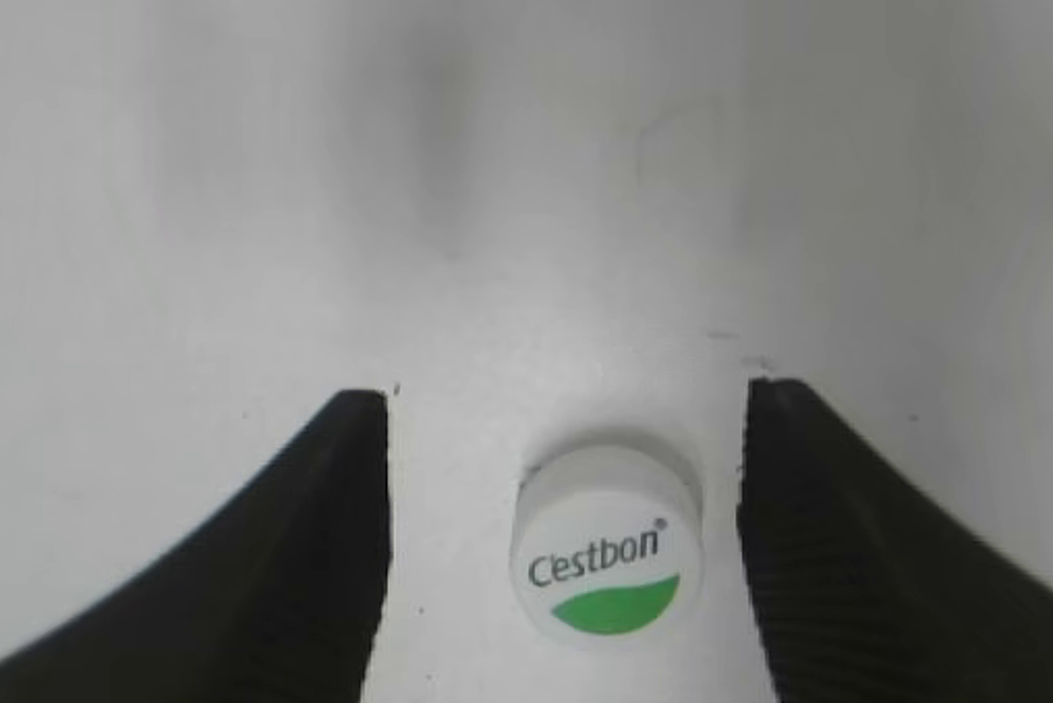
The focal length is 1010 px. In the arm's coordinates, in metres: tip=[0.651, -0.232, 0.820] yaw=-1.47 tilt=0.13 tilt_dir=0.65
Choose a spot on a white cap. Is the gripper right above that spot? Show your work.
White cap: at (608, 546)
Spot straight below the gripper: (580, 348)
Gap right in the image: about 0.005 m
Gap up in the image: about -0.029 m
Image right, in the arm's axes = (cos(yaw), sin(yaw)) = (cos(-1.47), sin(-1.47)) = (0.101, -0.995)
Image up, in the arm's axes = (-sin(yaw), cos(yaw)) = (0.995, 0.101)
Move = gap right * image right + gap up * image up = 0.005 * (0.101, -0.995) + (-0.029) * (0.995, 0.101) = (-0.028, -0.008) m
New position = tip + move = (0.651, -0.232) + (-0.028, -0.008) = (0.623, -0.240) m
Distance to move = sqrt((-0.028)^2 + (-0.008)^2) = 0.029 m
Lined up (within 0.02 m)? 0.029 >= 0.02, so no
